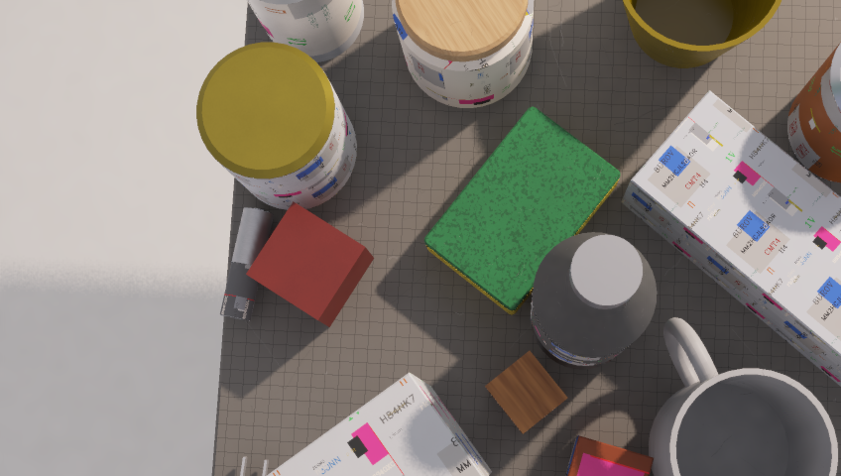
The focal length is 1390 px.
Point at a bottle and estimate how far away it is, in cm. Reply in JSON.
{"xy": [591, 299], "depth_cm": 58.3}
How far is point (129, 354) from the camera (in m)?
1.716
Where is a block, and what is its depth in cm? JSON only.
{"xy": [526, 392], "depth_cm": 76.2}
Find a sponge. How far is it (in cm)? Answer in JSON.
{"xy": [521, 208], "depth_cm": 79.1}
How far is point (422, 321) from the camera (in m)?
0.818
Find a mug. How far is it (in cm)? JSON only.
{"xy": [737, 419], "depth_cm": 79.4}
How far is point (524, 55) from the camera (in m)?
0.784
